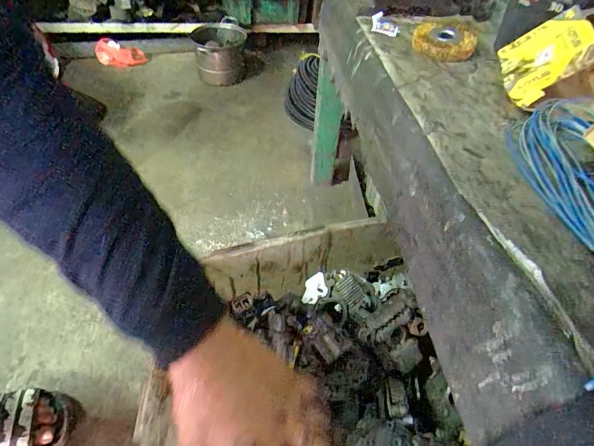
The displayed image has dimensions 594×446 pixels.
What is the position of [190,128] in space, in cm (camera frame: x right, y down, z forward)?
(-39.8, -35.4, 138.4)

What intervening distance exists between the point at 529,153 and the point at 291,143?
3.370 ft

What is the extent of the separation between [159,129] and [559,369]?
1387 mm

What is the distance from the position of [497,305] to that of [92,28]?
1.919 m

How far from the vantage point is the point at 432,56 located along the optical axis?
1.924 feet

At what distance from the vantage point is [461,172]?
420 mm

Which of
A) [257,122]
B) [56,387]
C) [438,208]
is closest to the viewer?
[438,208]

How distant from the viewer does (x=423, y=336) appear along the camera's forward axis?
470mm

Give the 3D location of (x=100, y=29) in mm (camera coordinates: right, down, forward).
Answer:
(-857, -844, 1618)

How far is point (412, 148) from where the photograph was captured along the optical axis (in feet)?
1.528

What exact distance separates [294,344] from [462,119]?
0.363 metres

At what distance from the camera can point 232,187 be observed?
1219mm

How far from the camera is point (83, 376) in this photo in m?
0.781

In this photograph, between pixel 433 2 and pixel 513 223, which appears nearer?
pixel 513 223

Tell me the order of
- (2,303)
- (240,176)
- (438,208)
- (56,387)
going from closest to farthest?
1. (438,208)
2. (56,387)
3. (2,303)
4. (240,176)

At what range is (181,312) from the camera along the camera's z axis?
0.290 metres

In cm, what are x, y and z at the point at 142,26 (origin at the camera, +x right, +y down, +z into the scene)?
(-68.1, -86.4, 162.8)

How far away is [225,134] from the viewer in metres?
1.351

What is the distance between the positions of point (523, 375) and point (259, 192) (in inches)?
38.08

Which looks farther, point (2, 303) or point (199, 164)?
point (199, 164)

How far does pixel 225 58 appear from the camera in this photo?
153.3 centimetres

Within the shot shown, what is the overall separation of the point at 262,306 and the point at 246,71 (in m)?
1.307
